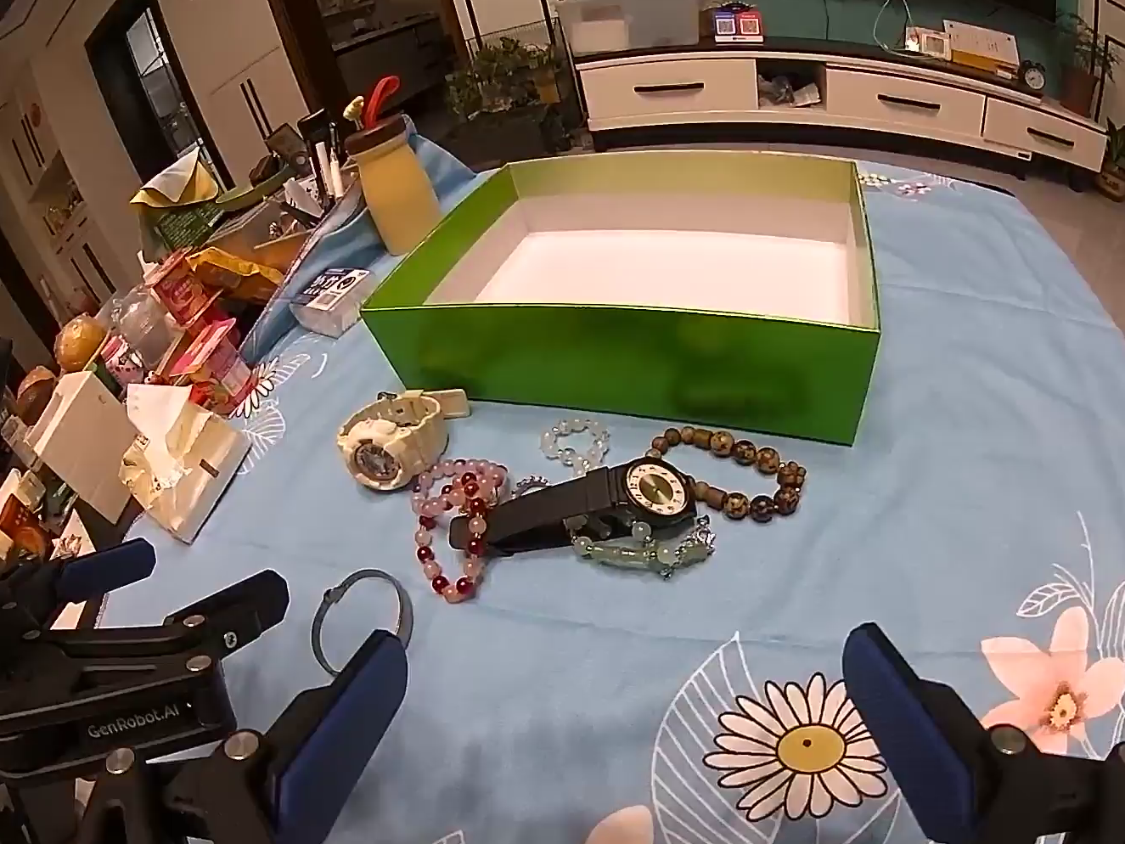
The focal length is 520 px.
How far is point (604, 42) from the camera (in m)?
1.302
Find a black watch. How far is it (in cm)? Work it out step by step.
Position in the image: (595, 506)
Opposite edges: (487, 517), (692, 491)
Span in pixels = sqrt((692 - 487)**2 + (517 - 491)**2) = 207 px
Real span ~ 9.5 cm
Distance from the camera = focal length * real span / span in pixels = 520 * 9.5 / 207 = 23.9 cm
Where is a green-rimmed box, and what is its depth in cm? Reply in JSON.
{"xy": [704, 288], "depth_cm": 33.7}
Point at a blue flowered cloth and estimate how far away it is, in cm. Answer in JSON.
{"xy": [628, 805], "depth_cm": 17.1}
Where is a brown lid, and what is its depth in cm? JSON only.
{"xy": [392, 126], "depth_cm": 37.0}
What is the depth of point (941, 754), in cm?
6.5
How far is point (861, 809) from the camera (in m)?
0.154
